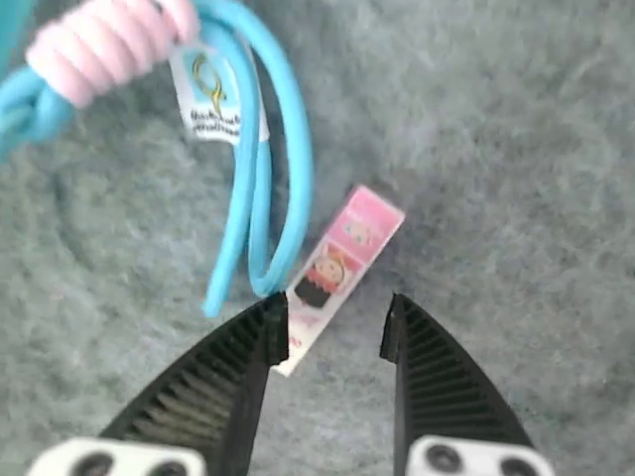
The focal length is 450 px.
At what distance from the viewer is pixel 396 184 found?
5.43 inches

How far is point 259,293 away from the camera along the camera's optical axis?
0.426 ft

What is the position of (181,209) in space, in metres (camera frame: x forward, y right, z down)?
(0.140, -0.046, -0.009)

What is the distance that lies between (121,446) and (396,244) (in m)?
0.094

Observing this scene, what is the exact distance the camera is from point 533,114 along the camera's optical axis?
133 mm

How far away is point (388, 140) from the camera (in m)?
0.136

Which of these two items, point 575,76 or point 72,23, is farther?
point 575,76

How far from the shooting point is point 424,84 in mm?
133

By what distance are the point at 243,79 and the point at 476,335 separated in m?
0.105

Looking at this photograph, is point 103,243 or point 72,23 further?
point 103,243

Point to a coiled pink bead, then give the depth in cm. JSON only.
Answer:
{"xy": [109, 41], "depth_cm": 9.7}

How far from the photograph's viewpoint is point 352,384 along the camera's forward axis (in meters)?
0.148

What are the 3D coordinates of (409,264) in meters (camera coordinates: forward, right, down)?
(0.142, 0.026, 0.008)

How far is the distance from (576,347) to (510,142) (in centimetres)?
6.8

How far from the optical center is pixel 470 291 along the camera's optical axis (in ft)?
0.467

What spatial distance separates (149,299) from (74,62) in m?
0.075

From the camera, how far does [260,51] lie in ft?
0.345

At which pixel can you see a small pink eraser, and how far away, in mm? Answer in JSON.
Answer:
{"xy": [342, 264], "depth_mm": 126}

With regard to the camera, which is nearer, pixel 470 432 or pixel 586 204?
pixel 470 432
